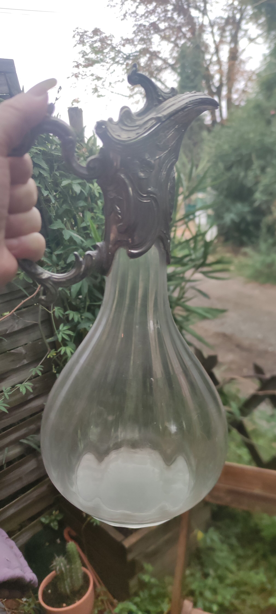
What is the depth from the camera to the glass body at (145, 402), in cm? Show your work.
Opposite edges: (121, 247), (123, 526)
Real span across the view ≈ 19.7 cm
Span in pixels = sqrt((123 - 121)^2 + (526 - 247)^2) = 279 px
Focal length ≈ 390 px
Depth = focal length * real span / span in pixels = 390 * 19.7 / 279 = 27.5 cm
